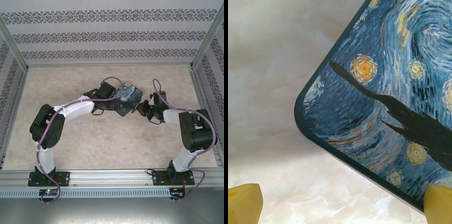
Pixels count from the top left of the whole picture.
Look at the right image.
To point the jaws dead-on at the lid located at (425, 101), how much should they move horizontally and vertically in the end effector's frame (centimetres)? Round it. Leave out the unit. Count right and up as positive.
+6, +2
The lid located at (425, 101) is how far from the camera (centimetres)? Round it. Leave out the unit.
15
